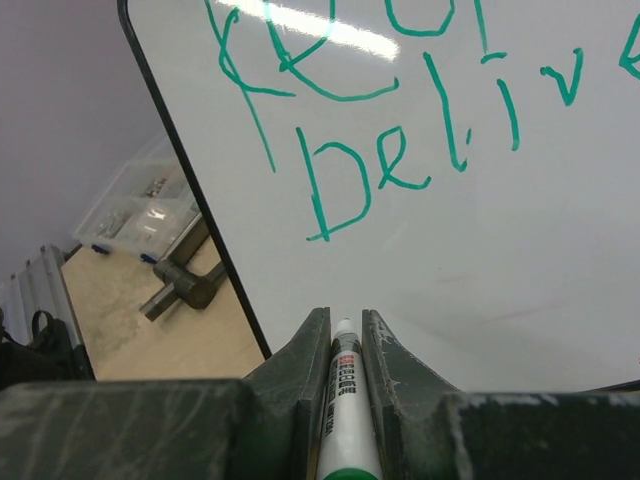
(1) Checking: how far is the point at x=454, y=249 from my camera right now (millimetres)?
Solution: 217 millimetres
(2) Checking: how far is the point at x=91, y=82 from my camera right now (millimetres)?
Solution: 637 millimetres
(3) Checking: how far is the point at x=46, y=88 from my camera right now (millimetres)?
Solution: 614 millimetres
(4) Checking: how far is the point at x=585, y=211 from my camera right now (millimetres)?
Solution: 194 millimetres
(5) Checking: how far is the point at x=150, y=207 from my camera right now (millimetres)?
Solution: 519 millimetres
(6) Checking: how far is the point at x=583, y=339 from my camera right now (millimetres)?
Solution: 209 millimetres
